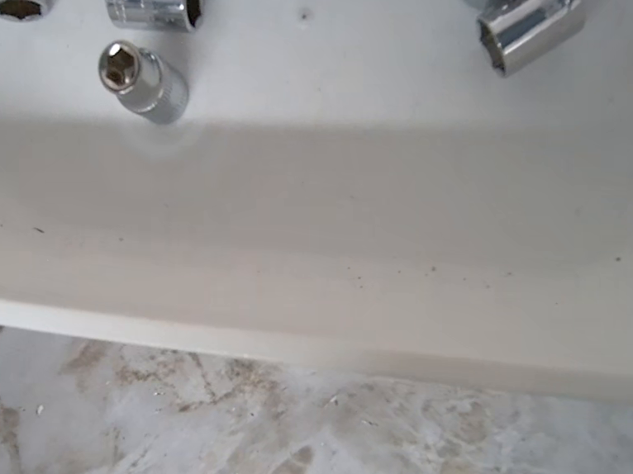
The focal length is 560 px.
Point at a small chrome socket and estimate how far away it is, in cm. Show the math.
Pixel: (143, 81)
Edges: (101, 55), (183, 110)
Size in pixels = sqrt((183 - 101)^2 + (110 - 55)^2) = 99 px
Real size: about 2.8 cm
Depth = focal length * real size / size in pixels = 560 * 2.8 / 99 = 15.8 cm
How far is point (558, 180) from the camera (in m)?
0.153
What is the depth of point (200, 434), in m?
0.188
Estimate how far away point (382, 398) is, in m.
0.173
